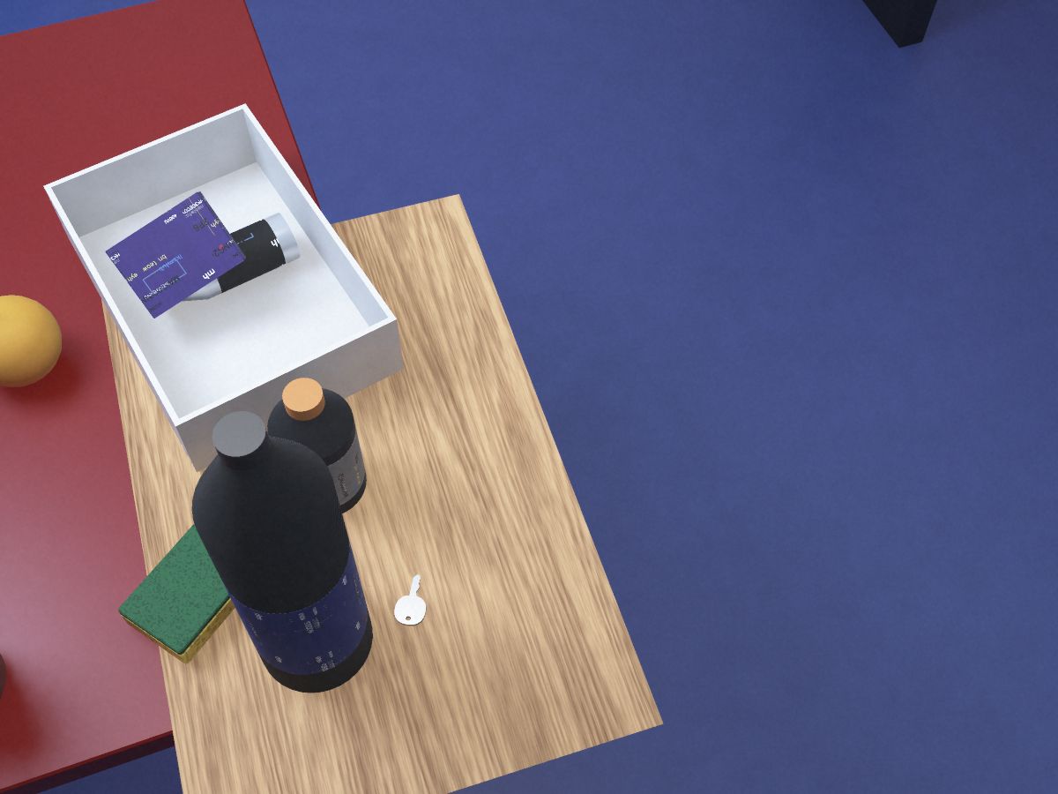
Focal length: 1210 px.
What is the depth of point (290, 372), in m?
0.99
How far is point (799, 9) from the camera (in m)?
2.62
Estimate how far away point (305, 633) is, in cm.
82.7
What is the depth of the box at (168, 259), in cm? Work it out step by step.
Physical size ≈ 9.5 cm
Opposite edges: (130, 284), (222, 224)
Apparent size = √((222 - 130)² + (284 - 224)²) = 110 px
Depth = focal length · physical size / apparent size = 1210 · 9.5 / 110 = 104.5 cm
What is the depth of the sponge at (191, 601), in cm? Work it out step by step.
Physical size ≈ 7.0 cm
Opposite edges: (154, 568), (219, 626)
Apparent size = √((219 - 154)² + (626 - 568)²) = 87 px
Depth = focal length · physical size / apparent size = 1210 · 7.0 / 87 = 97.4 cm
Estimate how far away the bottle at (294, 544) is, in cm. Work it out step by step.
Physical size ≈ 8.5 cm
Opposite edges: (222, 581), (343, 520)
Apparent size = √((343 - 222)² + (581 - 520)²) = 136 px
Depth = focal length · physical size / apparent size = 1210 · 8.5 / 136 = 75.6 cm
